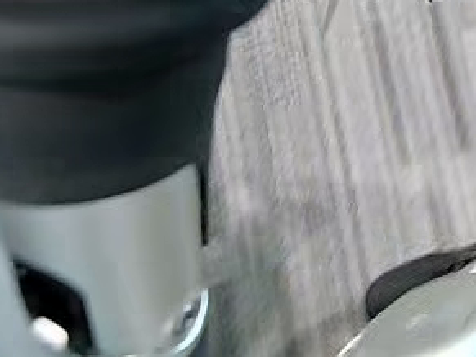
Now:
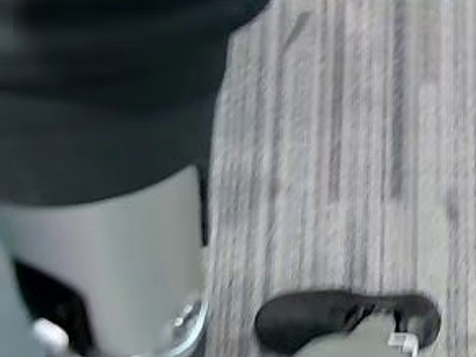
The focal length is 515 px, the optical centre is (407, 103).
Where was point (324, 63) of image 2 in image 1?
[362, 35]
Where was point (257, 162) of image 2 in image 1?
[325, 146]
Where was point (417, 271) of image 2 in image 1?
out of view
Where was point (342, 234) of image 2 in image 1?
[422, 195]
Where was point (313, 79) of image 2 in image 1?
[355, 54]
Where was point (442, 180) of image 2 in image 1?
out of view
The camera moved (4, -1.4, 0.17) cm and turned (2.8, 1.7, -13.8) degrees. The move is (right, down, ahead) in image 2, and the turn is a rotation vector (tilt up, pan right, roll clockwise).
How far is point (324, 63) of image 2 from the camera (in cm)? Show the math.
Match in image 1: (362, 35)
Lens distortion: small
Without the rotation = (362, 35) rotated by (-2.8, -1.7, 13.8) degrees = (361, 50)
Shift in x = 361 - 324 = 37 px
Pixels from centre = 361 - 407 = -46 px
Depth = (focal length · move right - pixels from centre · move ahead) / shift = (515 · 4 - (-46) · 0.17) / 37 = (2060 - (-7.82)) / 37 = 2067.82 / 37 = 55.9 cm
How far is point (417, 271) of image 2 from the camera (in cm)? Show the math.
Match in image 1: out of view, so can't triangulate
Estimated depth ≈ 53.2 cm
